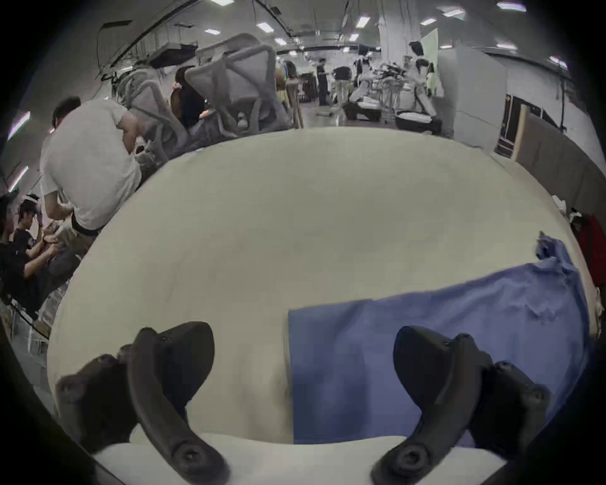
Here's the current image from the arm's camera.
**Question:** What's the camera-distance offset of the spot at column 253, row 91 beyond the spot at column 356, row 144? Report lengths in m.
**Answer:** ~0.282 m

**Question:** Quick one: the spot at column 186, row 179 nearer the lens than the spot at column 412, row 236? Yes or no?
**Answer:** No

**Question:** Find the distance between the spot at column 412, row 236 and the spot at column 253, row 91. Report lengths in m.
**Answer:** ~1.053 m

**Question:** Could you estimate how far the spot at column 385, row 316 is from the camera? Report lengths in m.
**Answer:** ~0.140 m

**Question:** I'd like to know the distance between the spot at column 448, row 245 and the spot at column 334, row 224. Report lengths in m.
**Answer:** ~0.157 m

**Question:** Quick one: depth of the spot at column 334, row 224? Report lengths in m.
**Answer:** ~0.231 m

